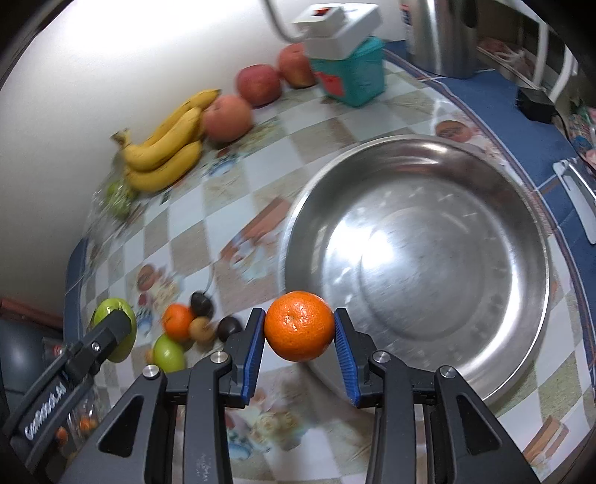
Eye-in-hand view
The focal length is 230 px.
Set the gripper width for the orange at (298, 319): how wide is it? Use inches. That'd be about 1.4 in.
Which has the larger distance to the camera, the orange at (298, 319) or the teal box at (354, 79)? The teal box is farther.
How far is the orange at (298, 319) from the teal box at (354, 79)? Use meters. Looks like 0.263 m.
